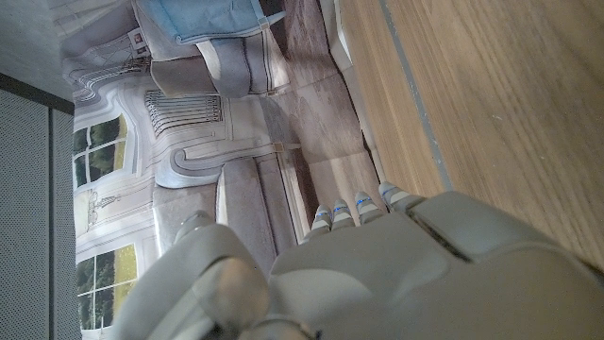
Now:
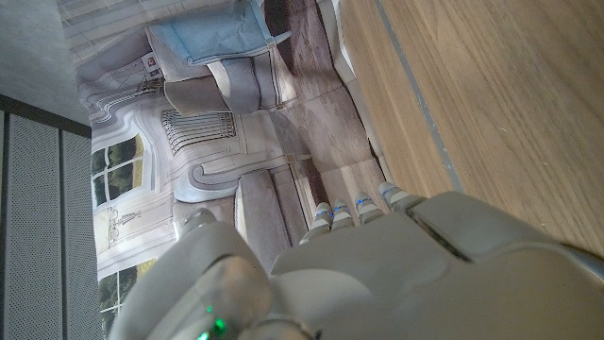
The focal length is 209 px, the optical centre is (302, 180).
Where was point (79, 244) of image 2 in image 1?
[68, 225]
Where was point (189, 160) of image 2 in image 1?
[171, 143]
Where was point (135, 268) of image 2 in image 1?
[113, 253]
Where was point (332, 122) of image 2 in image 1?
[325, 111]
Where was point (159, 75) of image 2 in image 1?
[147, 53]
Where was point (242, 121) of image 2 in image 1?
[229, 105]
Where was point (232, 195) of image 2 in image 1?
[214, 183]
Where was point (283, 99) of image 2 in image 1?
[275, 85]
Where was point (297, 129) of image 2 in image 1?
[288, 117]
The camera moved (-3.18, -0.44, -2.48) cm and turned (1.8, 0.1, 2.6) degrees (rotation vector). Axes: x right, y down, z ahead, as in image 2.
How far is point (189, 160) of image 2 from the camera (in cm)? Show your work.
Match in image 1: (171, 143)
Lens distortion: small
With the camera's turn undone = (171, 143) rotated by (-1.8, -0.1, -2.6) degrees = (170, 156)
Disparity in x = 170 - 189 = -19 px
Pixels from centre = 170 - 302 = -132 px
Depth = (focal length · move right - pixels from centre · move ahead) / disparity = (209 · (-3.18) - (-132) · (-2.48)) / (-19) = (-664.62 - 327.36) / (-19) = -991.98 / (-19) = 52.2 cm
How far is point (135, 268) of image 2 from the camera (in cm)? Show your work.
Match in image 1: (113, 253)
Lens distortion: small, but non-square pixels can throw off triangulation
Depth by eye ≈ 52.6 cm
